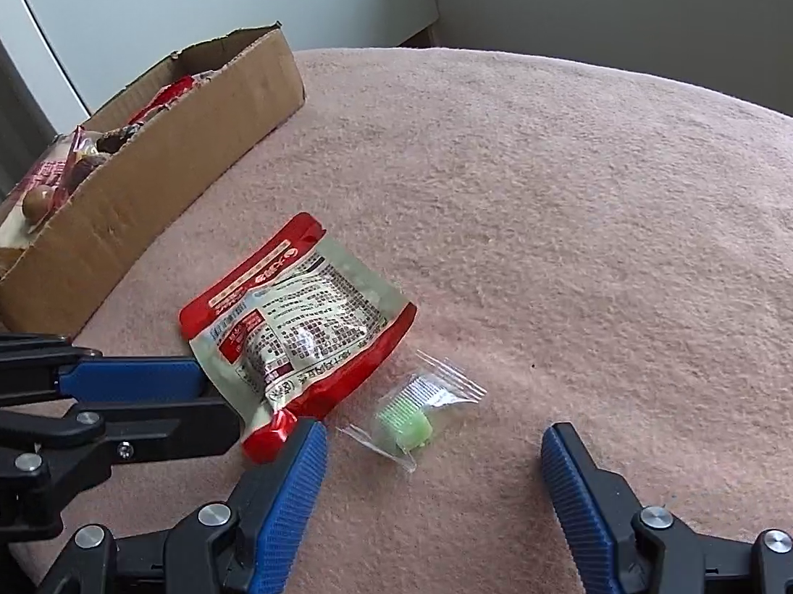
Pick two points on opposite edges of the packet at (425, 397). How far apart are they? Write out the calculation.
Actual size ≈ 3.8 cm
Edge pixels: (374, 451), (455, 367)
Size in pixels = √((455 − 374)² + (451 − 367)²) = 117 px
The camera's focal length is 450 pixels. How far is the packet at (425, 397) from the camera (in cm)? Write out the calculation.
Distance = focal length × actual size / size in pixels = 450 × 3.8 / 117 = 14.6 cm
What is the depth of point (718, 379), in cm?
12.3
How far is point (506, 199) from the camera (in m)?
0.189
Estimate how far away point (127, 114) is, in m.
0.300
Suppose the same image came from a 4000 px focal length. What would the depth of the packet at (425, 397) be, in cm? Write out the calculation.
Distance = focal length × actual size / size in pixels = 4000 × 3.8 / 117 = 129.9 cm
